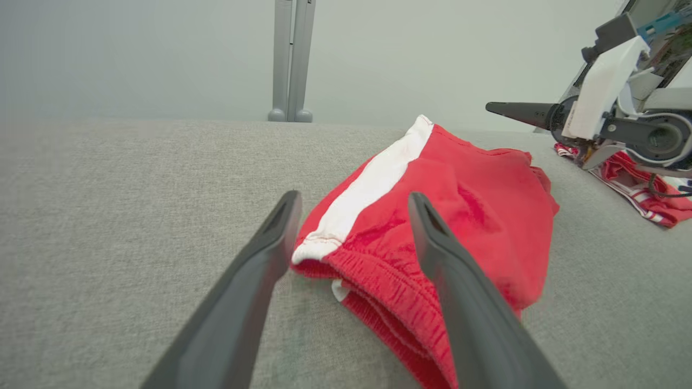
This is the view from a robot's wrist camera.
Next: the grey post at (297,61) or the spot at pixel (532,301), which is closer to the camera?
Going with the spot at pixel (532,301).
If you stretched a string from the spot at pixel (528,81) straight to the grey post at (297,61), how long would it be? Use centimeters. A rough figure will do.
Just about 75 centimeters.
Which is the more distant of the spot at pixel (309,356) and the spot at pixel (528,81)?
That would be the spot at pixel (528,81).
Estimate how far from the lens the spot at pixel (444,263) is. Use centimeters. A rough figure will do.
Looks like 8 centimeters.
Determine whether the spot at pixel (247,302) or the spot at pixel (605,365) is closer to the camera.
The nearer one is the spot at pixel (247,302).
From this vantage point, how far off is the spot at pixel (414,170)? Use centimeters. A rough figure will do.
23 centimeters or so.
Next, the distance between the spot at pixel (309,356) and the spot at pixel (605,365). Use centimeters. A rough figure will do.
19 centimeters
